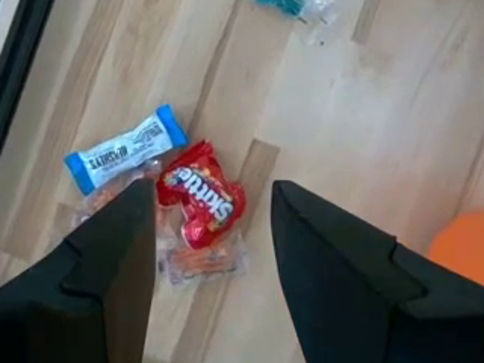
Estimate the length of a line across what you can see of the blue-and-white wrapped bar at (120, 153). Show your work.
Actual size ≈ 9.1 cm
Edges: (73, 178), (178, 123)
Size in pixels = √((178 − 73)² + (178 − 123)²) = 119 px
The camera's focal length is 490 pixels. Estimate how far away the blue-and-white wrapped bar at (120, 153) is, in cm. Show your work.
Depth = focal length × actual size ÷ size in pixels = 490 × 9.1 ÷ 119 = 37.5 cm
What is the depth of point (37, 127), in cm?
39.3
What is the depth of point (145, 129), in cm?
37.3
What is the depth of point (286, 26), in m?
0.379
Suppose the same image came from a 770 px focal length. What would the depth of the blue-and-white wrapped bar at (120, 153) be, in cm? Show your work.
Depth = focal length × actual size ÷ size in pixels = 770 × 9.1 ÷ 119 = 58.9 cm
